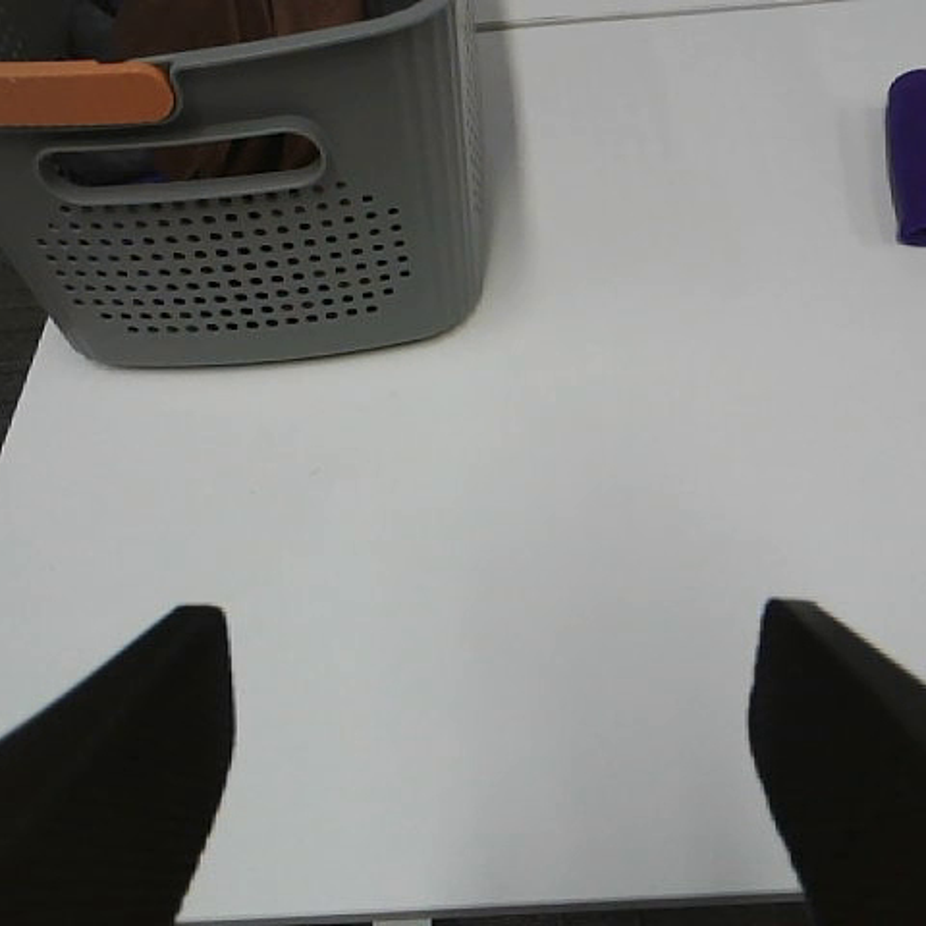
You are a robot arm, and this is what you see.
how far left-right is the orange handle @ column 22, row 87 relative to the hand
[A] left by 16.9 cm [B] right by 16.9 cm
Answer:
[A] left by 16.9 cm
If the hand keeps moving straight where it points, how far until the fingertips are level with the orange handle @ column 22, row 87?
[A] 27.7 cm [B] 64.5 cm [C] 98.4 cm [D] 42.3 cm
Answer:
[A] 27.7 cm
Estimate the vertical offset, in the tool frame, from the end-effector axis to the orange handle @ column 22, row 87.
[A] down by 6.1 cm [B] up by 6.1 cm
Answer:
[B] up by 6.1 cm
